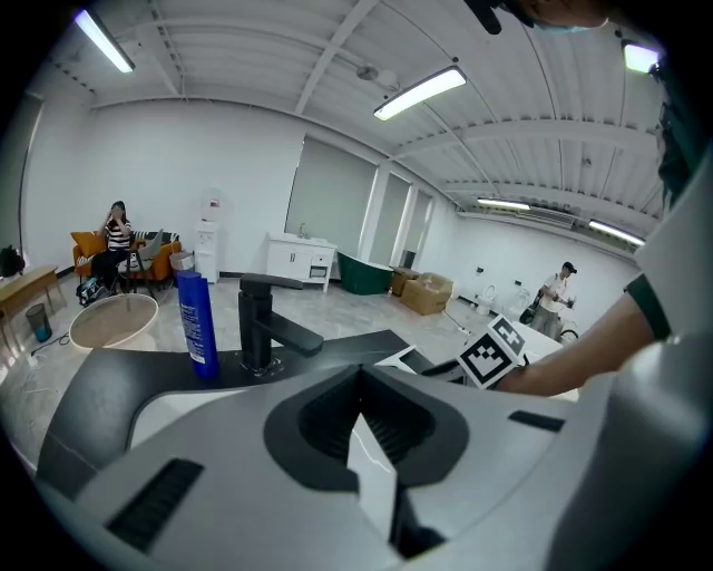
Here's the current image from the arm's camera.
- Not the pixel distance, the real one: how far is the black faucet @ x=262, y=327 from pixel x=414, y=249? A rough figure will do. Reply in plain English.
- About 4.4 m.
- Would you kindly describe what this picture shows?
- A wide-angle view of a bright white room shows a black faucet and a blue bottle on a dark counter, with a seated person, a standing person, a green bathtub and cardboard boxes in the background.
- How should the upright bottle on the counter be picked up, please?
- Grip it gently around the middle of its body and lift it straight up so it doesn't tip over.
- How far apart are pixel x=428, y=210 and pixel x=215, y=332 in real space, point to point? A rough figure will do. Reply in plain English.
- Looks like 4.8 m.
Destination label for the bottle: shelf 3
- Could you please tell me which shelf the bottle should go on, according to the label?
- The bottle should go on shelf 3.
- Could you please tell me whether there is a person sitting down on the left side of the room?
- Yes, there is.
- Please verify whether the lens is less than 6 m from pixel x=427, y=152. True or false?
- true
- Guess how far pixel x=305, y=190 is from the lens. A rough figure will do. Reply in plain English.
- Pixel x=305, y=190 sits about 2.5 m away.
